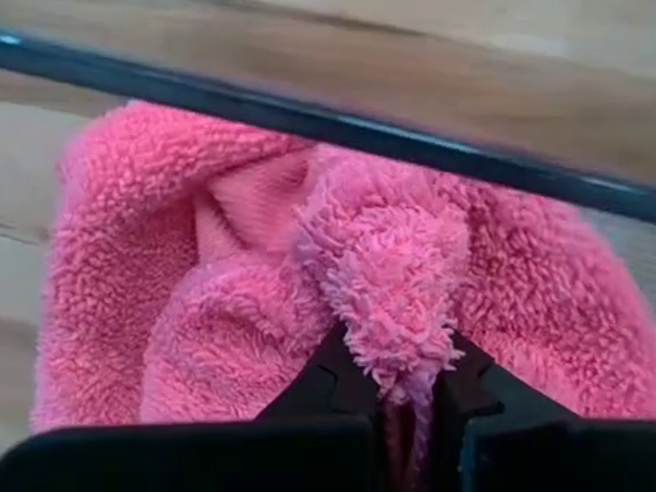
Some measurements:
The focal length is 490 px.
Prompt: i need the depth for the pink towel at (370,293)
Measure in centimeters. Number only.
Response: 8.5

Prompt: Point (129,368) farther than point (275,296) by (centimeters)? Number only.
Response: 2.3

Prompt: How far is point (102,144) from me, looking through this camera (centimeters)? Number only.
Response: 12.2

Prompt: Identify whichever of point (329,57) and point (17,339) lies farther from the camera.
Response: point (17,339)

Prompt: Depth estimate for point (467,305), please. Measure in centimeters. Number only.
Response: 10.8

